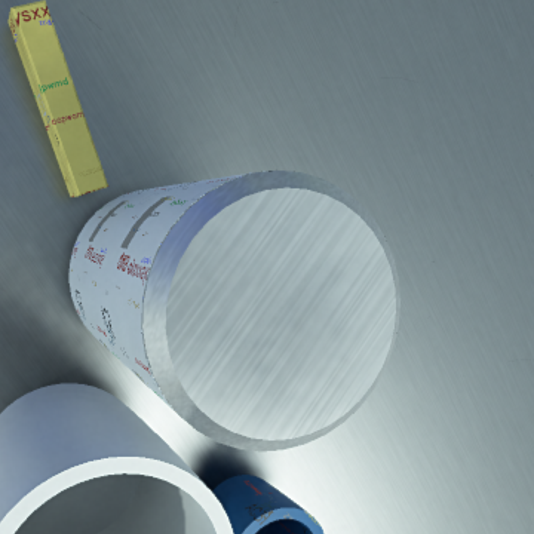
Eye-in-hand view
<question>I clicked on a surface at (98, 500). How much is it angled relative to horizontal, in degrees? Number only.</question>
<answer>0</answer>
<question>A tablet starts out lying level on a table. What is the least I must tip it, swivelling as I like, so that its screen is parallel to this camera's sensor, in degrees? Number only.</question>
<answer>24</answer>
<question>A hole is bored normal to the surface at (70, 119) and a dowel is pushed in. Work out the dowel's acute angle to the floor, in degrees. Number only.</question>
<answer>90</answer>
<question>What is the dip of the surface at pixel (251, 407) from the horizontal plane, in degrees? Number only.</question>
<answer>0</answer>
